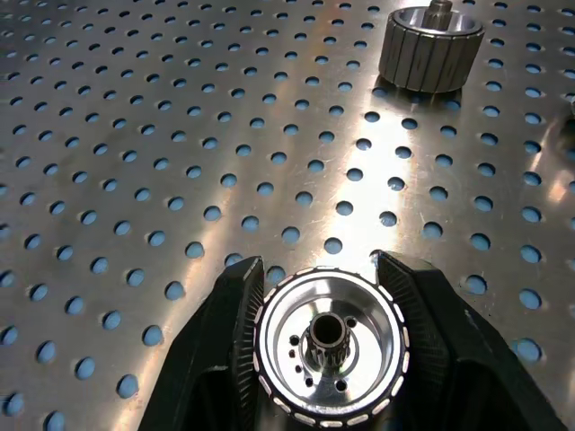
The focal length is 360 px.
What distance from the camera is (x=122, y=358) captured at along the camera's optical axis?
0.365ft

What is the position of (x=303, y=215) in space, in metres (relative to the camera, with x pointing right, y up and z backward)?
(0.006, 0.001, -0.136)

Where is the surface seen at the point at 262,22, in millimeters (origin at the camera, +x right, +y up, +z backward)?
(-15, 118, -209)

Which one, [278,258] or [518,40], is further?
[518,40]

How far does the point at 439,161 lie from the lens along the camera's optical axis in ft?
0.483

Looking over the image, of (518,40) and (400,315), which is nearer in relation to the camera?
(400,315)

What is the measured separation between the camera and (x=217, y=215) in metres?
0.139

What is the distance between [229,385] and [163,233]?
8.3cm

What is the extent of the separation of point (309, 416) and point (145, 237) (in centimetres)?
9.1

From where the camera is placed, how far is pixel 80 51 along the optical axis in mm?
207

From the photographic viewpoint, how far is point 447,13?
0.154 m

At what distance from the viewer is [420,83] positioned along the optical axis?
6.33 inches

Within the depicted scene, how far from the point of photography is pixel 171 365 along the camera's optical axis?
0.216 ft

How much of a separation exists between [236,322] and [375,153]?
102 mm

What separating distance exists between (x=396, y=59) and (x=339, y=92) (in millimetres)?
30

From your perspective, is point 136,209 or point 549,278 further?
point 136,209

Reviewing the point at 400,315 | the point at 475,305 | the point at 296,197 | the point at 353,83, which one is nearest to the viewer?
the point at 400,315

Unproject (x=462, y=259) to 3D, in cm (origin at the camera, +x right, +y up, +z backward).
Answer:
(6.0, -1.4, -12.2)

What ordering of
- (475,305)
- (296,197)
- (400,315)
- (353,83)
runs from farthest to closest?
(353,83)
(296,197)
(475,305)
(400,315)

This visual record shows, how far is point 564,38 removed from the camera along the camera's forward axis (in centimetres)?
18.7

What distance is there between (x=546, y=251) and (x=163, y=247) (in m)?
0.137

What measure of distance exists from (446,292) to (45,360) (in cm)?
12.2

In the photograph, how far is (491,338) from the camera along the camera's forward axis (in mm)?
67
